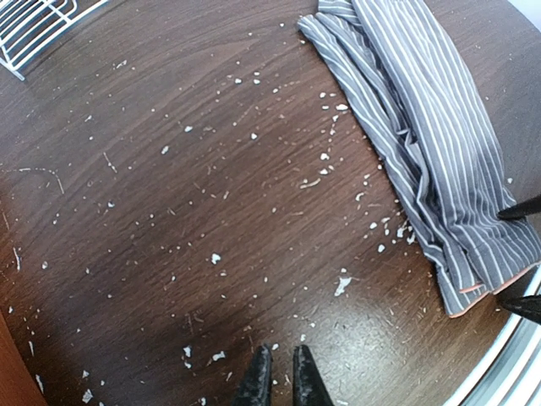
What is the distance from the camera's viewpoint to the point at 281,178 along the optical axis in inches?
6.11

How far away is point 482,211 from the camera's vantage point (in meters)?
0.141

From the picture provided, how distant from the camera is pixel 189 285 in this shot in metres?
0.136

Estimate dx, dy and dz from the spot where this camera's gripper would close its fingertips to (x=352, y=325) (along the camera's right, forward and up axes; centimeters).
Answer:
(3.8, 4.2, -0.7)

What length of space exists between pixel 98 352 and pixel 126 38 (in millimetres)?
228

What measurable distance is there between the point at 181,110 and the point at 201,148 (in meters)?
0.032

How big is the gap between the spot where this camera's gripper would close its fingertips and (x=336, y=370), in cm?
5.4

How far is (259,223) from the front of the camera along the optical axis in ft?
0.483

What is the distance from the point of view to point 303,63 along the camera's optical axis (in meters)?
0.181

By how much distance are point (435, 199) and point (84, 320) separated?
8.24 inches

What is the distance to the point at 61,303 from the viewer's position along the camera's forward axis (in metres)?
0.125

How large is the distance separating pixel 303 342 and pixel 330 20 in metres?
0.225

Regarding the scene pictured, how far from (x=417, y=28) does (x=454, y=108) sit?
0.078m

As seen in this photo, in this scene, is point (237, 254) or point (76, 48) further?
point (76, 48)

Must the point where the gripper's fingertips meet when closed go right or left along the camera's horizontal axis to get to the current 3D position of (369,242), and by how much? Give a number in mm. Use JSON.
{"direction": "right", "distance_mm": 49}

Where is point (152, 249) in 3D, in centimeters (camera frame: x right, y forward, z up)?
(-6.6, 13.9, -2.0)

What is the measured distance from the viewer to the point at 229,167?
15.5 centimetres

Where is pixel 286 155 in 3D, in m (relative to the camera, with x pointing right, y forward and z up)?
(0.004, 0.159, 0.032)

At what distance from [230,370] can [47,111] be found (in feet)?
0.721

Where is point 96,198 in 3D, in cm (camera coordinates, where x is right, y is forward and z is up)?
(-10.7, 14.4, 0.7)

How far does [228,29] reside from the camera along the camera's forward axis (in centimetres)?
18.7

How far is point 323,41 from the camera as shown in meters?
0.182

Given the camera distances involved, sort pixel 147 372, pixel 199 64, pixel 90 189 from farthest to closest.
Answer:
pixel 199 64 → pixel 90 189 → pixel 147 372

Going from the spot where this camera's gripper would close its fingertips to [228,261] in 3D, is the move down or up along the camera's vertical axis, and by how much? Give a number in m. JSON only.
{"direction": "up", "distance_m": 0.027}

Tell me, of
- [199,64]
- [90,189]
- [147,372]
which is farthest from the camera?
[199,64]

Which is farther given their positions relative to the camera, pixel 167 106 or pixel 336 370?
pixel 167 106

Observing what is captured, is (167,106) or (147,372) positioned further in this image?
(167,106)
